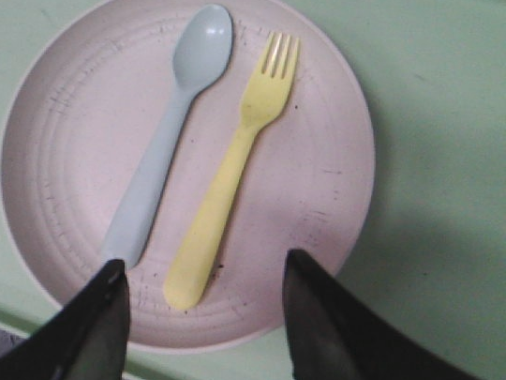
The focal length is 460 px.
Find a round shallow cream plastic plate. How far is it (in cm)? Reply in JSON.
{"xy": [90, 101], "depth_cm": 27.8}
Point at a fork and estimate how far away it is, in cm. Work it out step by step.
Location: (265, 97)
Edge pixels: (174, 308), (291, 35)
Size in the image = sqrt((291 - 174)**2 + (308 - 35)**2) = 297 px
Actual size ~ 16.3 cm
Distance = focal length * actual size / size in the image = 460 * 16.3 / 297 = 25.2 cm
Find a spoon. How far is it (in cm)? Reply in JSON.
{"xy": [202, 50], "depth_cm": 27.0}
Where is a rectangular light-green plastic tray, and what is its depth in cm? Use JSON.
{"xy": [419, 33], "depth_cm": 27.0}
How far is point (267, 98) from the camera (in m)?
0.264
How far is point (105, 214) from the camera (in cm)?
26.3
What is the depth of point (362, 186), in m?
0.231
